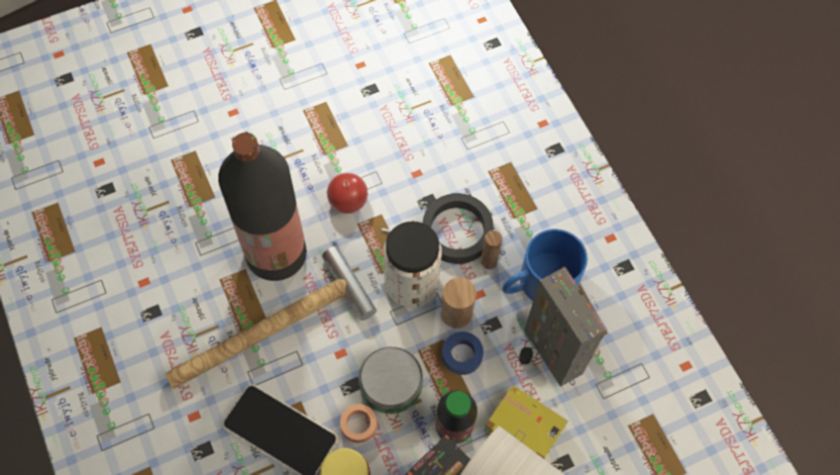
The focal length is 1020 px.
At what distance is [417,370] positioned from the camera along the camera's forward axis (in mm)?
1342

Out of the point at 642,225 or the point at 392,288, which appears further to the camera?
the point at 642,225

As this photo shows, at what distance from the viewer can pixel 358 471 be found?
1219 mm

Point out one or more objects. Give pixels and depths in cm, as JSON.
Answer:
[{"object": "jar", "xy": [412, 263], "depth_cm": 129.8}]

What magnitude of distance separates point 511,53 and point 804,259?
1205mm

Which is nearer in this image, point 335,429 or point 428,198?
point 335,429

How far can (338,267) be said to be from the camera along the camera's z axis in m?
1.411

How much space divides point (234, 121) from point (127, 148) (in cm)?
16.3

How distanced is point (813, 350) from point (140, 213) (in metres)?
1.610

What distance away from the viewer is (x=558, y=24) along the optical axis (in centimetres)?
272.6

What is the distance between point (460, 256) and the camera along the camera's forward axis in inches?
56.04

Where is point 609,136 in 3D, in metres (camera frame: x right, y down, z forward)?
(0.482, -0.258, 2.583)

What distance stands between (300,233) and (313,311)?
11.2 cm

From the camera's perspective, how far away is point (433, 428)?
4.413ft

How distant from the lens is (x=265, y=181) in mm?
1203

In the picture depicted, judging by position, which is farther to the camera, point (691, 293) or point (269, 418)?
point (691, 293)

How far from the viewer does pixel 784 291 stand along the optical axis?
2.411 meters

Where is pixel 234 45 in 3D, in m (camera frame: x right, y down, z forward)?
(-0.292, -0.303, 1.596)
